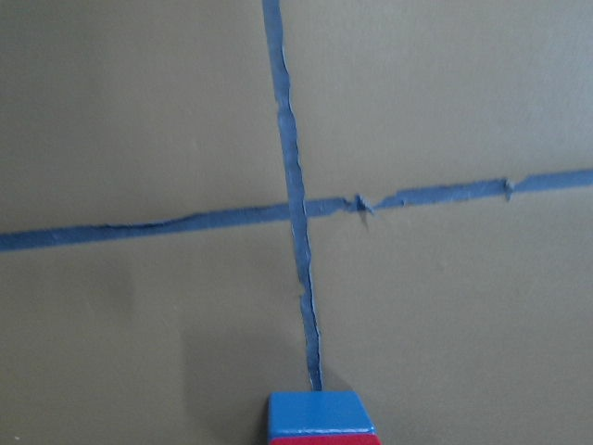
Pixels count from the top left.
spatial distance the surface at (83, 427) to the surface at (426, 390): 19.2 cm
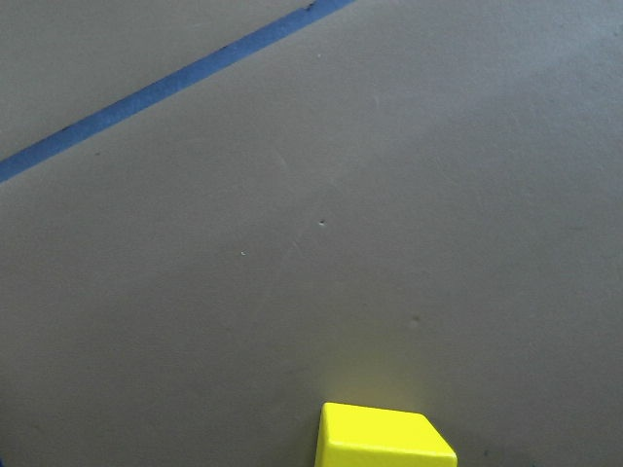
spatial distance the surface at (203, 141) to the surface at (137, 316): 9.0 cm
